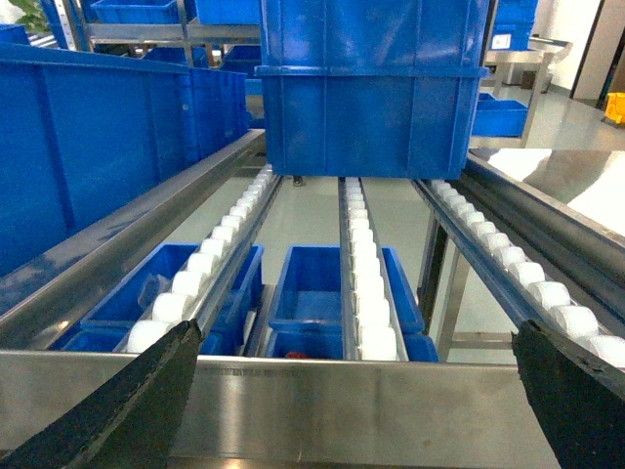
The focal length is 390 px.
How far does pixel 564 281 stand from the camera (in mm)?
409

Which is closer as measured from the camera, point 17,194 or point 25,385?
point 25,385

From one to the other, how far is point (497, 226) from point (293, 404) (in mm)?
462

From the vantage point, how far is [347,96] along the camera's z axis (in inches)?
23.84

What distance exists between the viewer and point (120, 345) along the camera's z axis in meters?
0.26

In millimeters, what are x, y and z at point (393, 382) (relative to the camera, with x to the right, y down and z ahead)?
(37, 70, 197)

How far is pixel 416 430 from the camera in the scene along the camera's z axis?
205 millimetres

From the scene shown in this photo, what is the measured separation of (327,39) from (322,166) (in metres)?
0.19

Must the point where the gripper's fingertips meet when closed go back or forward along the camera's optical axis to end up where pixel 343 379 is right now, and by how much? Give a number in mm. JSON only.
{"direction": "forward", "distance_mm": 98}

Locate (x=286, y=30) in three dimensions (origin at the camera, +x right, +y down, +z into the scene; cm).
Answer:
(-4.9, -31.7, 58.1)

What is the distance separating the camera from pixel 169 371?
8.1 cm

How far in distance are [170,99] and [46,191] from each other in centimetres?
30.9

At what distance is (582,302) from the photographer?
373mm

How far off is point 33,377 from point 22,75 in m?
0.24

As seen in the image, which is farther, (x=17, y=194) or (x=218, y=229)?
(x=218, y=229)

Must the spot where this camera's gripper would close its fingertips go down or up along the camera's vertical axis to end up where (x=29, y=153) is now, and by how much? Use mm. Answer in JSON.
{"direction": "up", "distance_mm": 95}

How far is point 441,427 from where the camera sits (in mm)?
204

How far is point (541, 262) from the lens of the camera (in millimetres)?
449

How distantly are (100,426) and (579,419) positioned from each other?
9.0 centimetres

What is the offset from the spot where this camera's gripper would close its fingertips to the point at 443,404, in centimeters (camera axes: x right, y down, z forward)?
(5.4, 5.8, 9.7)

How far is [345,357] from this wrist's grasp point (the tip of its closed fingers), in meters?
0.17

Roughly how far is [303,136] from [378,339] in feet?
1.49

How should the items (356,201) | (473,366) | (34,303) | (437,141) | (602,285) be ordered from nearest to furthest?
(473,366) → (34,303) → (602,285) → (356,201) → (437,141)

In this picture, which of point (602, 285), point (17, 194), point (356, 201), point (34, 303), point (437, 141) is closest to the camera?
point (34, 303)

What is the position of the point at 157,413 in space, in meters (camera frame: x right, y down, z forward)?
(-0.032, 0.034, 0.078)

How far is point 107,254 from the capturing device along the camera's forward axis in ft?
1.06

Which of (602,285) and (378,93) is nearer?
(602,285)
